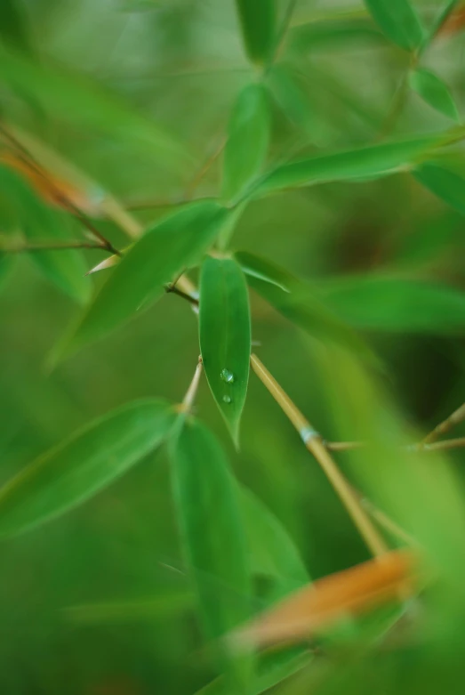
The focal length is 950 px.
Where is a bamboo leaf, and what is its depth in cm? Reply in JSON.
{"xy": [211, 537], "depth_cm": 23.7}
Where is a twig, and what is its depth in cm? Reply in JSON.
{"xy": [324, 461], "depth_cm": 25.9}
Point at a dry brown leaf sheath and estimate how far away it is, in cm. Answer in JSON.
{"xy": [332, 601], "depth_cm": 21.9}
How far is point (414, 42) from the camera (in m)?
0.286
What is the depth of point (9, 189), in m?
0.316
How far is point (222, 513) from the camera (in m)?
0.241
